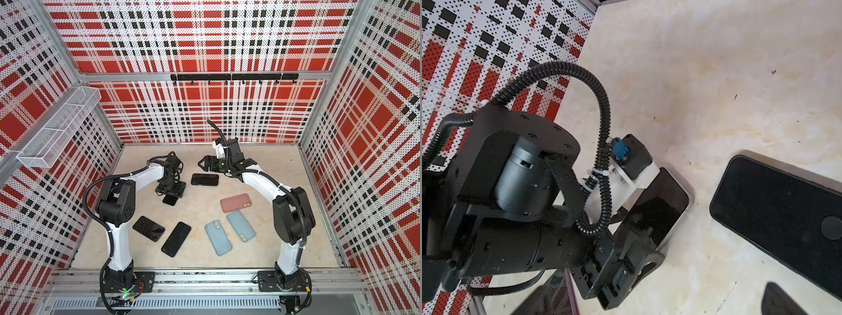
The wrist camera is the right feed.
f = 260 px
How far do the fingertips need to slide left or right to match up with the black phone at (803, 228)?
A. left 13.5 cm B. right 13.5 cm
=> B
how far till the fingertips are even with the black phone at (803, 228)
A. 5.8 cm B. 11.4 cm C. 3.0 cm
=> B
